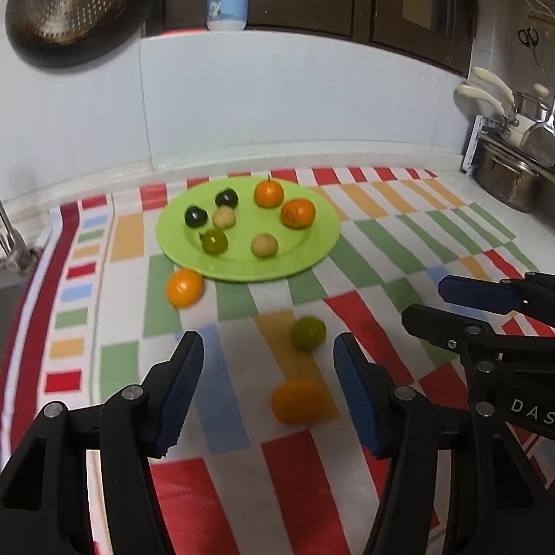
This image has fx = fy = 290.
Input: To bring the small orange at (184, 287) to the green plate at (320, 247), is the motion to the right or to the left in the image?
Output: right
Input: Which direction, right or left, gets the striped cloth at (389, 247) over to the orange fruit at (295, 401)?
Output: left
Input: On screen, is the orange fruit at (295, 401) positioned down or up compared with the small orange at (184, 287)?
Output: down
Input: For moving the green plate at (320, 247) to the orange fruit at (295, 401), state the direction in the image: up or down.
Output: down
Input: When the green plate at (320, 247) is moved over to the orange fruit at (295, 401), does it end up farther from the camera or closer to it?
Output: closer
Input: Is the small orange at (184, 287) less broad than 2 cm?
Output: no
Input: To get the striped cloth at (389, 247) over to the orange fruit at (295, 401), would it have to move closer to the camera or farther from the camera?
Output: closer
